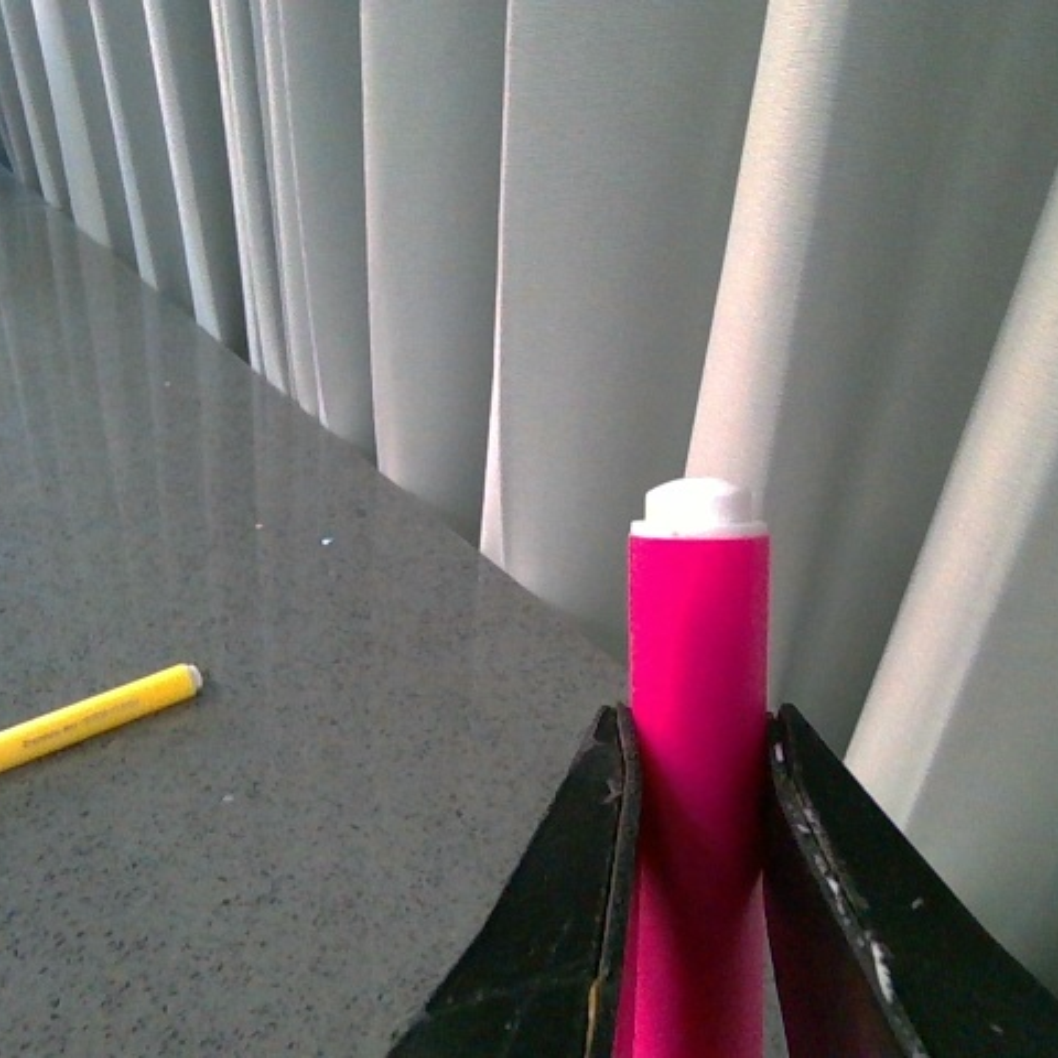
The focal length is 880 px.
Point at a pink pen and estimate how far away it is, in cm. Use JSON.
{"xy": [699, 549], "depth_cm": 8.7}
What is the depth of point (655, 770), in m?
0.090
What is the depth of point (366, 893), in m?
0.342
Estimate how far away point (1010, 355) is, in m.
0.267
